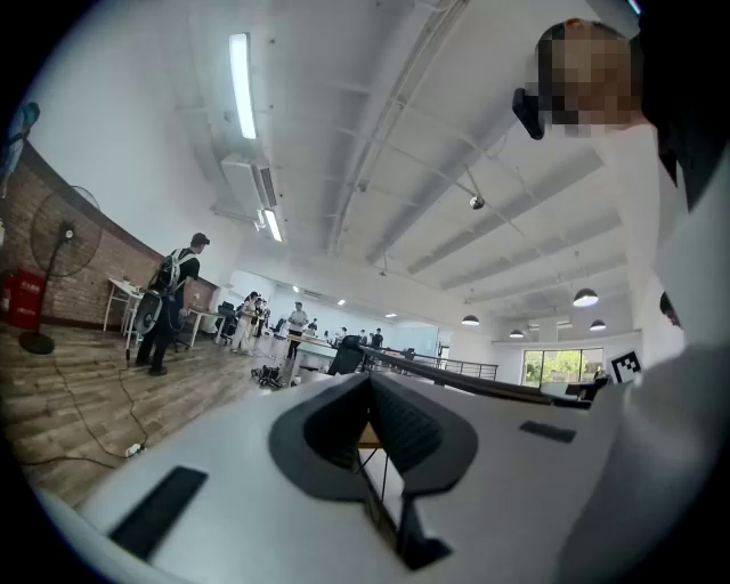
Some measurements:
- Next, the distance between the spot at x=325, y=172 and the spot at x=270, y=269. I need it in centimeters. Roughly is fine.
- 326 centimeters.
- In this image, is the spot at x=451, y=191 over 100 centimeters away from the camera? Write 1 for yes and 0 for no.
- 1
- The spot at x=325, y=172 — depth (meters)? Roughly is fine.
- 2.48 meters.
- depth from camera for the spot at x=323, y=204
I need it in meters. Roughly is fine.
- 3.24 meters.
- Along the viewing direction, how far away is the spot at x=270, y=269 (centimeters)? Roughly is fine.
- 459 centimeters.
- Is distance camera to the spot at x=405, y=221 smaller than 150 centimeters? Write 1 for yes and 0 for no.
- 0
